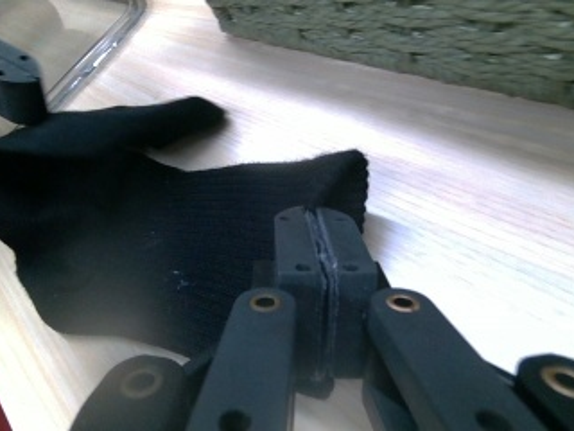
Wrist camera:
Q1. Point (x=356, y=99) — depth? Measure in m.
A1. ~0.160 m.

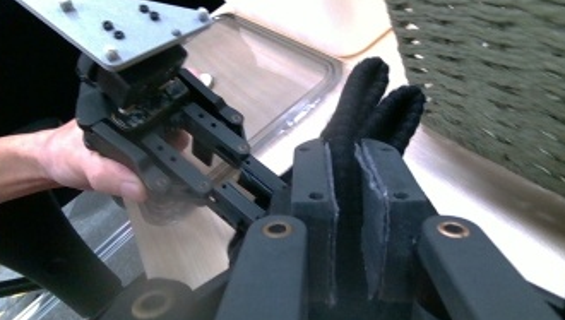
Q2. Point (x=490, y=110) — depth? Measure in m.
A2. ~0.168 m.

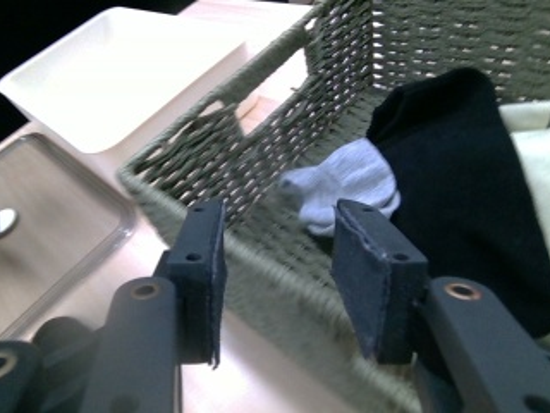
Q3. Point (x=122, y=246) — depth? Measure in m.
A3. ~0.326 m.

